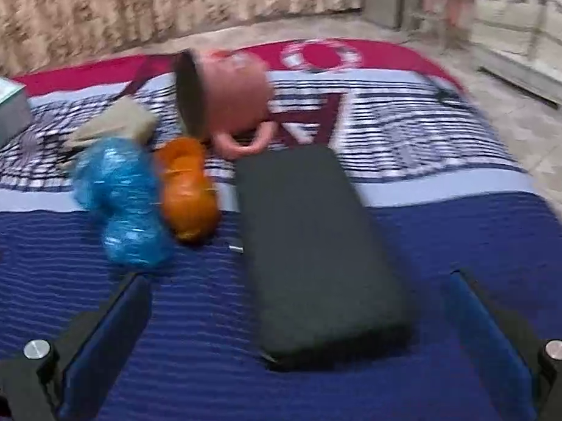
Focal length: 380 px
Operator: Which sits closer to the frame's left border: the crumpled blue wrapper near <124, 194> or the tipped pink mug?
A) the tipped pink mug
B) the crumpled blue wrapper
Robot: B) the crumpled blue wrapper
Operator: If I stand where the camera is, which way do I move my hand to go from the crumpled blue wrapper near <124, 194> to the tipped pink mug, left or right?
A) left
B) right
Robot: B) right
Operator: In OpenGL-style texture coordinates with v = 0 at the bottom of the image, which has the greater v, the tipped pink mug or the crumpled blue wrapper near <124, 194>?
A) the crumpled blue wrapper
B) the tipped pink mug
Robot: B) the tipped pink mug
